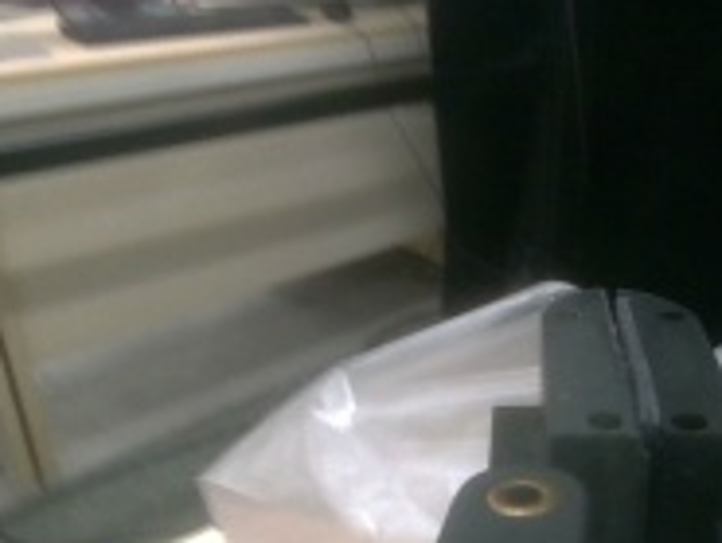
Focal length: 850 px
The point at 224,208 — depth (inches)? Approx. 66.5 inches
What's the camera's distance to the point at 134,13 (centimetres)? Approx. 173.1 centimetres
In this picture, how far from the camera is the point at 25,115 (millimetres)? Approx. 1403 millimetres
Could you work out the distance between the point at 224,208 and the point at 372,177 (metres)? Approx. 0.344 metres
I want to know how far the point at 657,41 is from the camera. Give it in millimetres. Approx. 1380 millimetres
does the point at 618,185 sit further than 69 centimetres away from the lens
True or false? True
